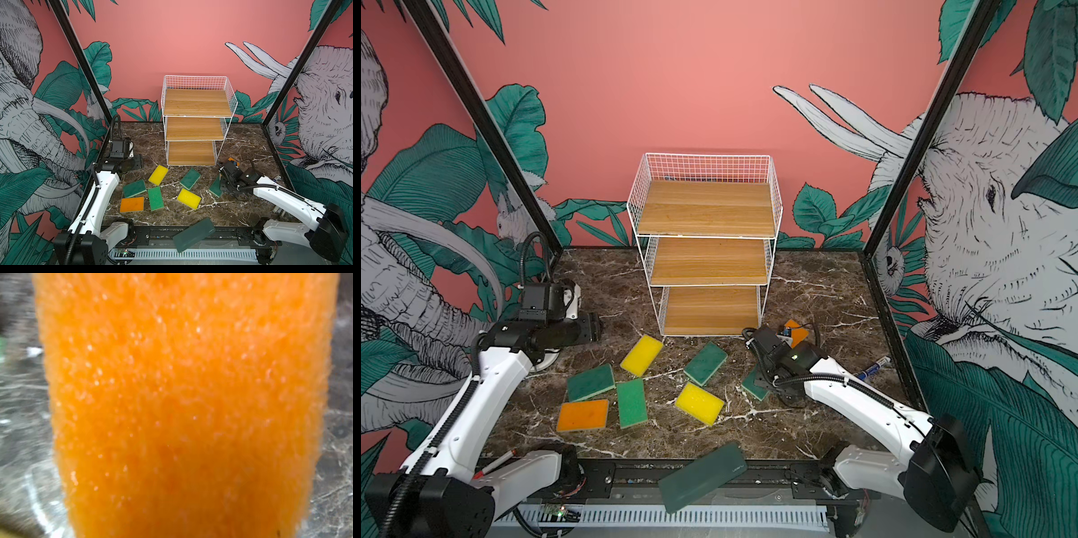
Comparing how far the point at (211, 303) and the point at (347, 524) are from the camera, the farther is the point at (347, 524).
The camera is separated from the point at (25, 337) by 0.190m.
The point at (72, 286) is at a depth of 0.063m.
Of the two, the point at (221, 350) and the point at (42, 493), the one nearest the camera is the point at (221, 350).
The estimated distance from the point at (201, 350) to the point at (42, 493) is 0.184m.
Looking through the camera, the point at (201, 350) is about 0.065m away.
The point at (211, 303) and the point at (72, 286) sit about 0.031m from each other.
